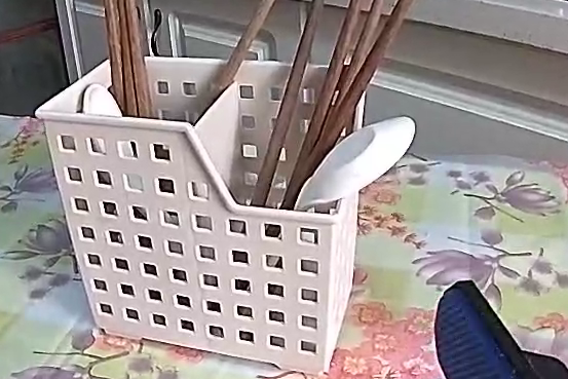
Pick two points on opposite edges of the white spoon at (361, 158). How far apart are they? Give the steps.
Actual span ≈ 6.7 cm
Opposite edges: (297, 204), (413, 121)
Span in the image = √((413 − 297)² + (204 − 121)²) = 143 px
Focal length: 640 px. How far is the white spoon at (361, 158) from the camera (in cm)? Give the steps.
Depth = focal length × actual span ÷ span in the image = 640 × 6.7 ÷ 143 = 30.0 cm
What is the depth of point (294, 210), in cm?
30.7
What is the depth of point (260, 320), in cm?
31.6
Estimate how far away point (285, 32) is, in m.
0.921
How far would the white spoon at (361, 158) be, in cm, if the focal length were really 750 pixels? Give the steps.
Depth = focal length × actual span ÷ span in the image = 750 × 6.7 ÷ 143 = 35.1 cm
